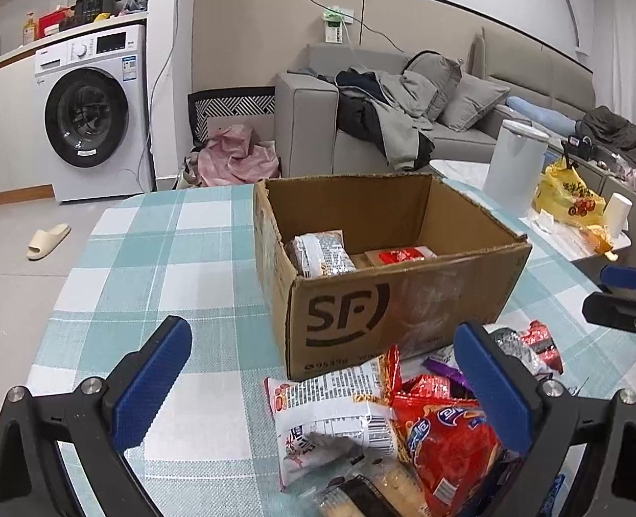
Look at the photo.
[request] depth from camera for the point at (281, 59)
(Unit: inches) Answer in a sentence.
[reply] Looking through the camera, the point at (281, 59) is about 61.4 inches away.
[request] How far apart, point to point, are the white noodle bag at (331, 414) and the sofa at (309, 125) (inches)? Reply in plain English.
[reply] Straight-line distance, the white noodle bag at (331, 414) to the sofa at (309, 125): 46.8 inches.
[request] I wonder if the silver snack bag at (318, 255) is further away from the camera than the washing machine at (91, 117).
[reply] no
